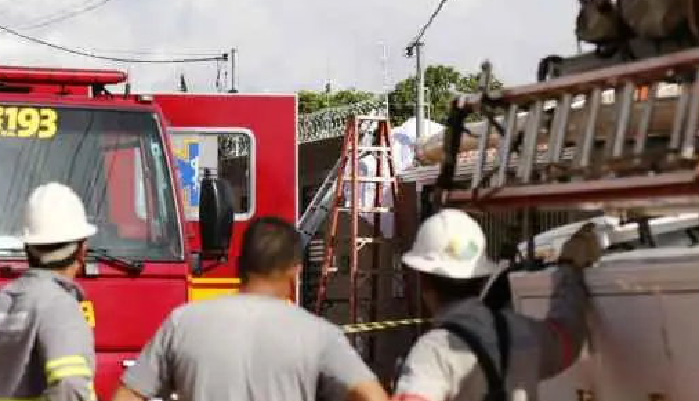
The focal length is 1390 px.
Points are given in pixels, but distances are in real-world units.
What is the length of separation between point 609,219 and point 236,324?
2282mm

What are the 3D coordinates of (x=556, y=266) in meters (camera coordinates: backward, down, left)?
(-4.71, 0.22, -0.70)

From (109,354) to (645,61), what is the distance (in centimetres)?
356

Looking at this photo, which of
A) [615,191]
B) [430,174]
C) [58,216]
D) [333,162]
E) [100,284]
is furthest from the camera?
[333,162]

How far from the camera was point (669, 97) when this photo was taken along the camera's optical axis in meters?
4.24

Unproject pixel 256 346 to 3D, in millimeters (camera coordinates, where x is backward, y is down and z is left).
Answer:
(-3996, 419, 268)

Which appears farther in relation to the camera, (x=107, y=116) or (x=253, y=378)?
(x=107, y=116)

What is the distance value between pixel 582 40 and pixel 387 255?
12.8 m

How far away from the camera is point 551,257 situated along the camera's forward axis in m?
5.26

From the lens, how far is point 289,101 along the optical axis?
29.0 feet

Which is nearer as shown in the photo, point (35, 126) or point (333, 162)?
point (35, 126)

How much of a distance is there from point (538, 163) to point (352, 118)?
1137 cm

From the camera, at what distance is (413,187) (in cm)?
1734

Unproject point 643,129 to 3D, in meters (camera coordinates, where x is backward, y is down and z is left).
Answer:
(-3.92, -0.20, -0.83)

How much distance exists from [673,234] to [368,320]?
1175 centimetres

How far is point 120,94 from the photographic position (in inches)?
291

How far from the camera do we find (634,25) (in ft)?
13.4

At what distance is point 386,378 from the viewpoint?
1575 cm

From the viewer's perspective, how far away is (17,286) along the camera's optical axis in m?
4.53

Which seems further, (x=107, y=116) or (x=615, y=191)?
(x=107, y=116)

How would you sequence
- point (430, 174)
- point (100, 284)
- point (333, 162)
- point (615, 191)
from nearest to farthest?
point (615, 191)
point (100, 284)
point (430, 174)
point (333, 162)

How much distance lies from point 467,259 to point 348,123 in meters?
11.7

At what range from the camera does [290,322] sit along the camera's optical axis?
13.2 feet
